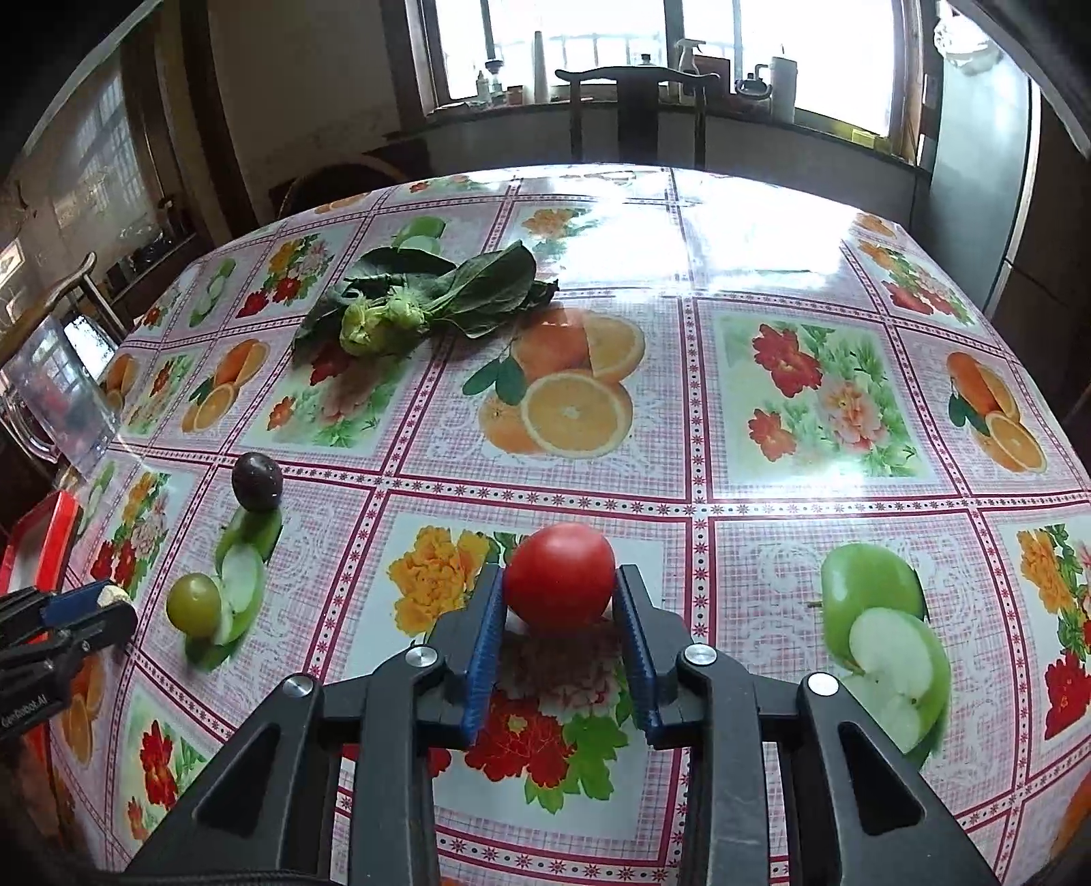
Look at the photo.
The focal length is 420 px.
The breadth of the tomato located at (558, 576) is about 3.1 cm.
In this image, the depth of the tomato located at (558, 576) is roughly 10.8 cm.
